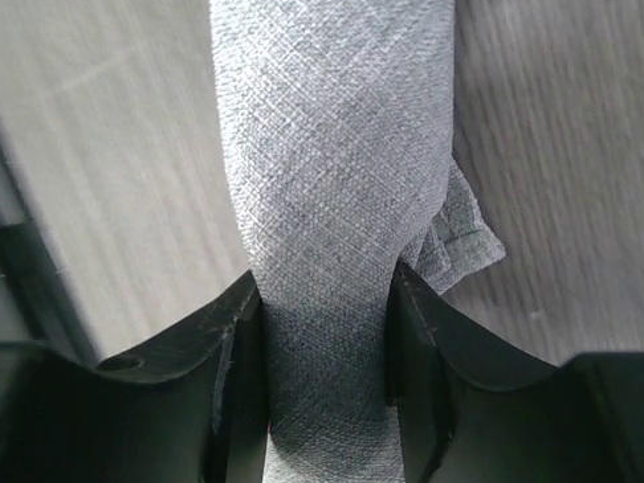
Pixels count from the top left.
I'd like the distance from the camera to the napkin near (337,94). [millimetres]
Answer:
96 mm
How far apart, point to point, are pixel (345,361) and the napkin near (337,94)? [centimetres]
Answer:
5.7 cm
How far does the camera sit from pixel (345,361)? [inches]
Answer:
4.5 in
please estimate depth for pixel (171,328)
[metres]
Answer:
0.095 m
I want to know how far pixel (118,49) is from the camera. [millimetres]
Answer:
164 mm
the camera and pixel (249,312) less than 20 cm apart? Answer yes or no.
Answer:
yes
